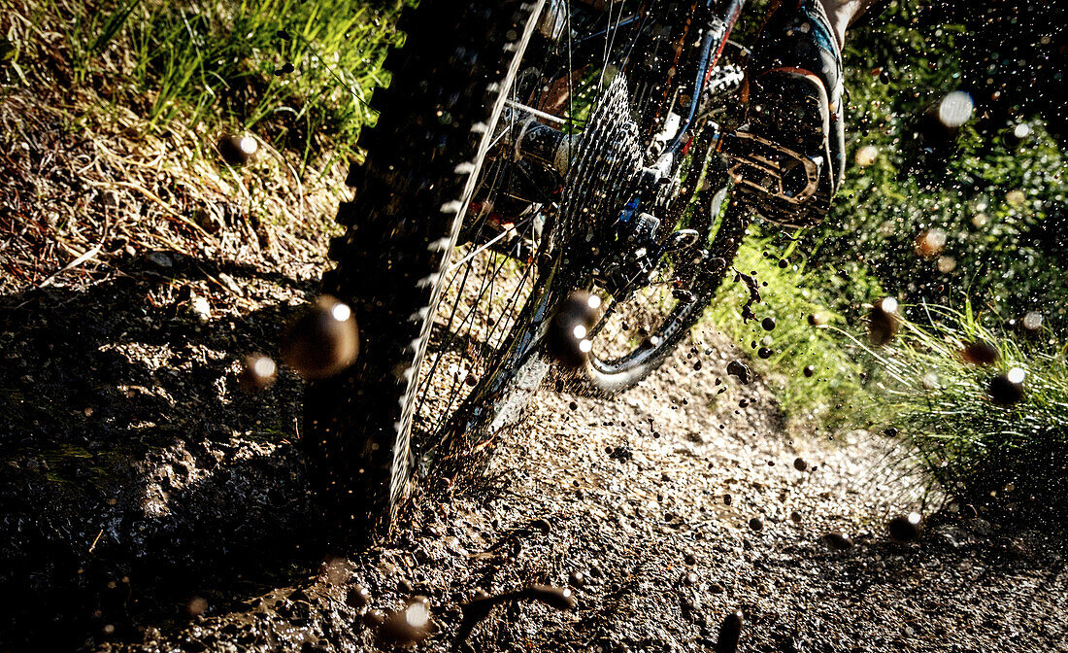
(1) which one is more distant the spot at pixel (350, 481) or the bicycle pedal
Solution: the bicycle pedal
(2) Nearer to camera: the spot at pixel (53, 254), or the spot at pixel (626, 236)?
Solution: the spot at pixel (53, 254)
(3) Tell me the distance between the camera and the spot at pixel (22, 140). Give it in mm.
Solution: 479 mm
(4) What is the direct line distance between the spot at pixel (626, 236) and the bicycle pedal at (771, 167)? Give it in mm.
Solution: 196 mm
